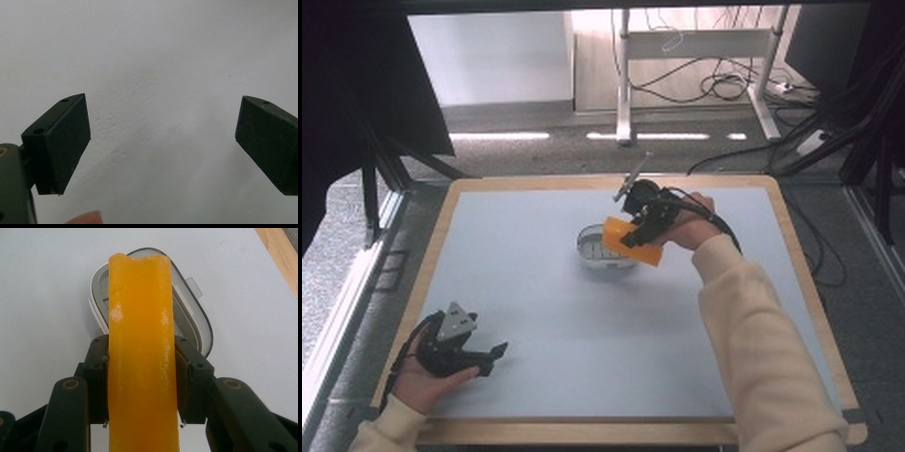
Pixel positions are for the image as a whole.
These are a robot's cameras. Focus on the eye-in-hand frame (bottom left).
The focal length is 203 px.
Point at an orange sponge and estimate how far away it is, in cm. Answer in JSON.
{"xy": [141, 349], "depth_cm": 8.6}
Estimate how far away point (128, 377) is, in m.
0.084
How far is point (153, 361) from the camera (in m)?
0.085
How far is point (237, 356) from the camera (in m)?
0.232
